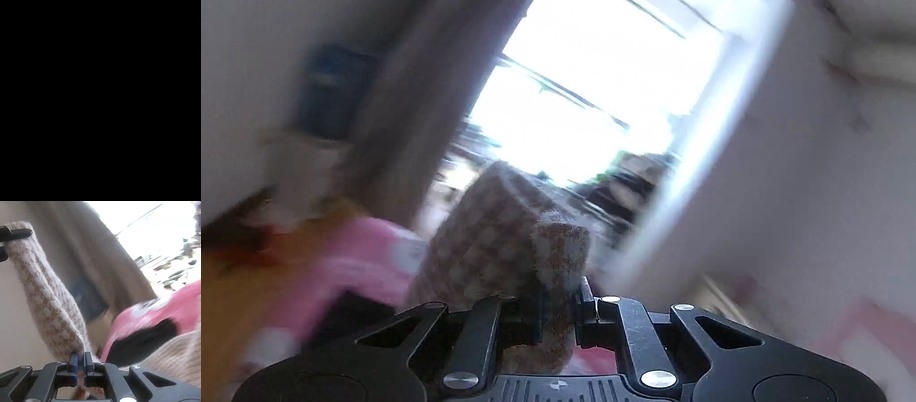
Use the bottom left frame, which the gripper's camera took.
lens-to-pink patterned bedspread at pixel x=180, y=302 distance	0.5 m
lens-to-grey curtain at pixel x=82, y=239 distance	1.4 m
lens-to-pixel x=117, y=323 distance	0.7 m
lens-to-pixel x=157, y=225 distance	2.5 m
